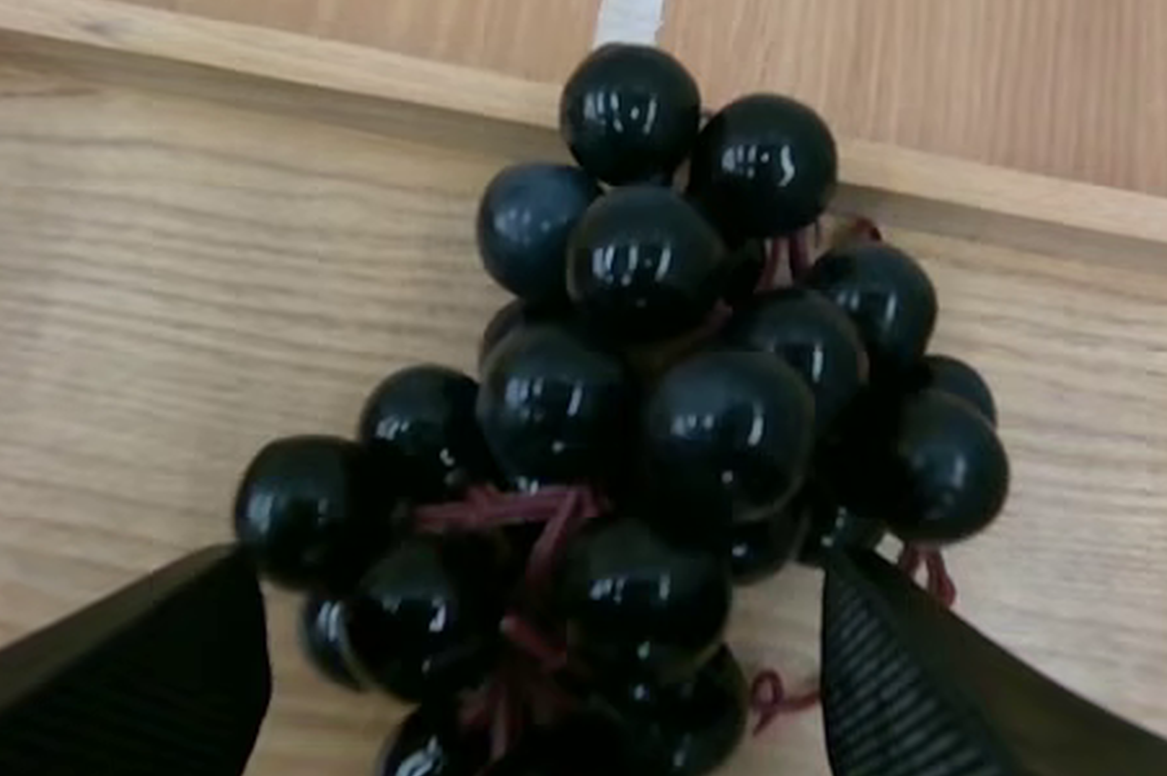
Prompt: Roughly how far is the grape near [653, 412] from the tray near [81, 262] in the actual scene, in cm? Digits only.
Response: 10.9

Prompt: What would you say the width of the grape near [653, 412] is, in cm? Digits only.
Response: 2.0

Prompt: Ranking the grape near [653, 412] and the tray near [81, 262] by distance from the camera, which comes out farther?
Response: tray

